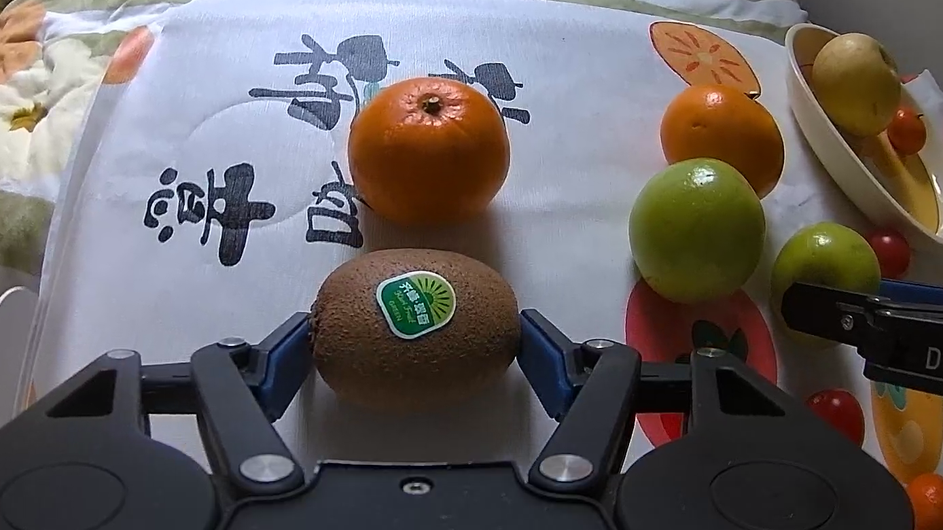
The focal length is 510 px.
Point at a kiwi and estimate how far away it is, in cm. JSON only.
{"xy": [434, 366], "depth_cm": 12.3}
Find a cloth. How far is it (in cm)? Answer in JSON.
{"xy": [208, 210], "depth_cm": 19.0}
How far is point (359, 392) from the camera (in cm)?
12.7
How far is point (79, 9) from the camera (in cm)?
59.3
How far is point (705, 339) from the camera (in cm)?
17.4
